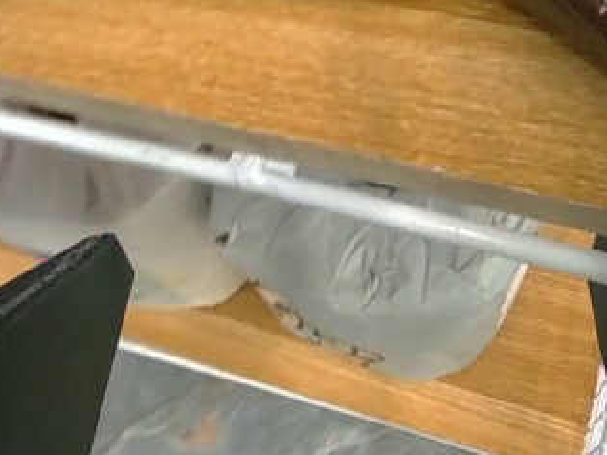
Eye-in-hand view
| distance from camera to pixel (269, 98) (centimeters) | 11 |
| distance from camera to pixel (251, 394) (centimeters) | 35 |
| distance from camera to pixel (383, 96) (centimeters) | 11 |
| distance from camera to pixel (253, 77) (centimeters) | 11 |
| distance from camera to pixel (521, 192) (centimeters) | 10 |
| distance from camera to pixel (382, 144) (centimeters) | 11 |
